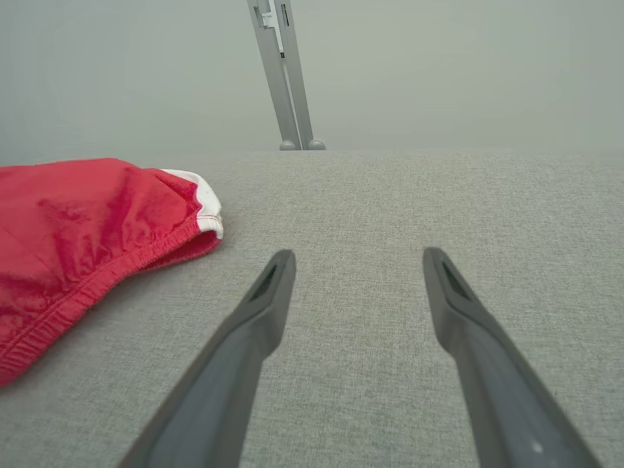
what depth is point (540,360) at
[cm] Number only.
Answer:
15.8
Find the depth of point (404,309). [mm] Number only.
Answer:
196
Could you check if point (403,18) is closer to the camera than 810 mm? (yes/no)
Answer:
Yes
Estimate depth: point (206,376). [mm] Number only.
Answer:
67
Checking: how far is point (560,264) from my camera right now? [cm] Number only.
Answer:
20.1
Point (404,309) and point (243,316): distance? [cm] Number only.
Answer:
13.9
